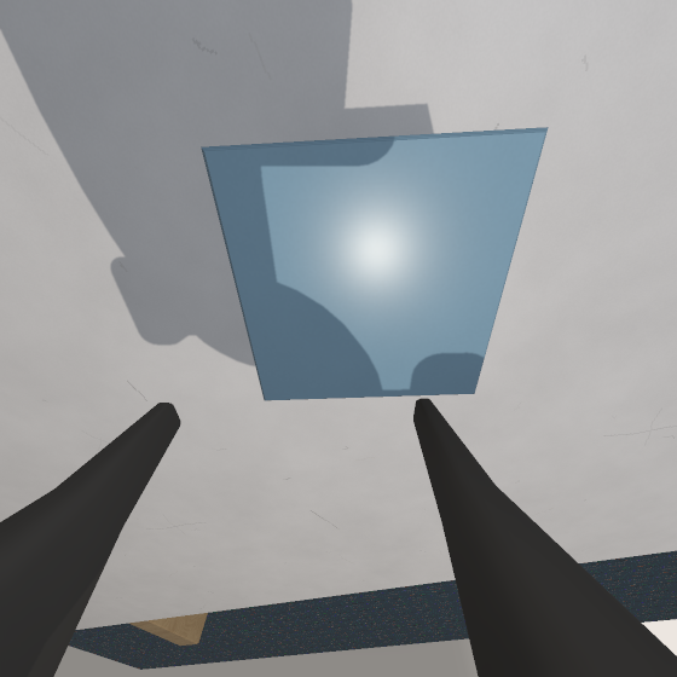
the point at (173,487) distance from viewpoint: 21.4 cm.
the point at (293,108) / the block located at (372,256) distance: 7.7 cm.
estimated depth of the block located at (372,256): 6.0 cm.
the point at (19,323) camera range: 14.0 cm.
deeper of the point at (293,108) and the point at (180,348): The point at (180,348).
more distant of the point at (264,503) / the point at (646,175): The point at (264,503).
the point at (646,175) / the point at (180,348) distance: 22.1 cm.
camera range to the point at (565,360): 15.1 cm.
